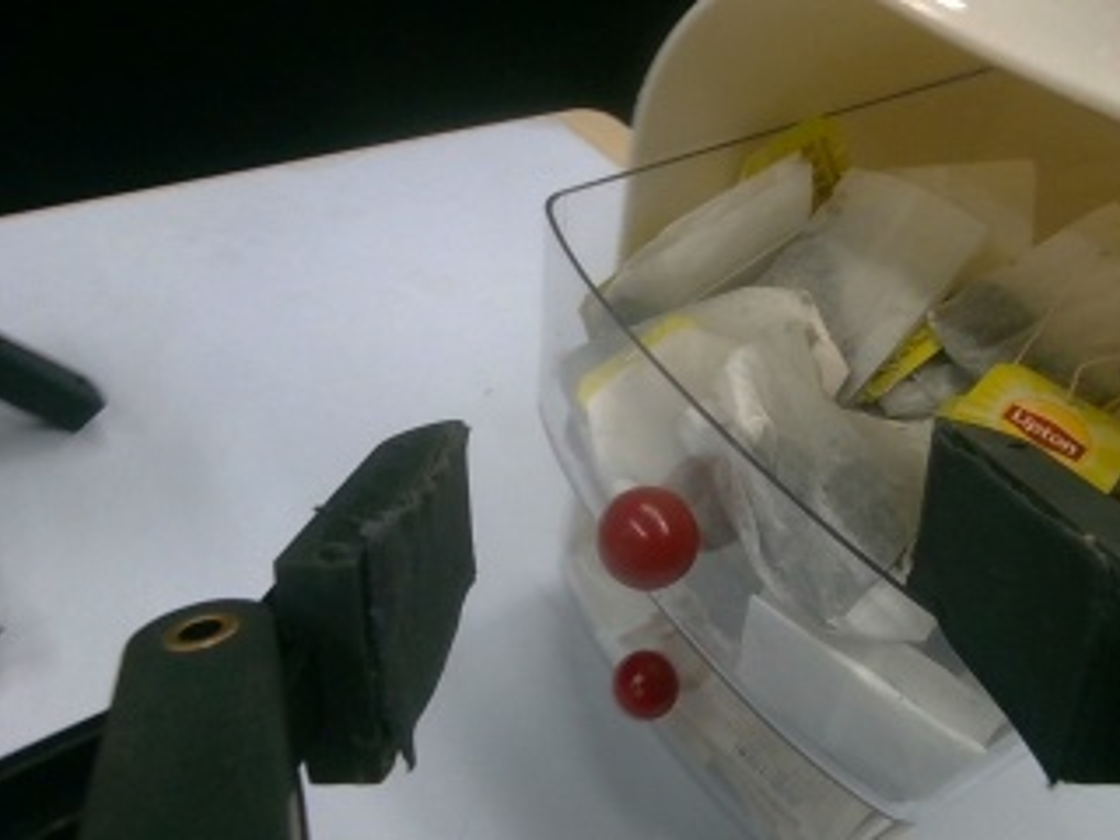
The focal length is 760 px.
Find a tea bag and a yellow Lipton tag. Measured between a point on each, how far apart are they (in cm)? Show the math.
Tea bag: at (887, 243), depth ≈ 18.0 cm
Yellow Lipton tag: at (813, 141), depth ≈ 18.2 cm
Offset across the image ≈ 3.0 cm
Depth offset = 18.2 - 18.0 = 0.2 cm
Distance = sqrt(offset across the image^2 + depth offset^2) = sqrt(3.0^2 + 0.2^2) = 3.0 cm
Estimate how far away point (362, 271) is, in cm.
38.0
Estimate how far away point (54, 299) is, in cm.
33.3
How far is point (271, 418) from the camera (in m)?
0.307
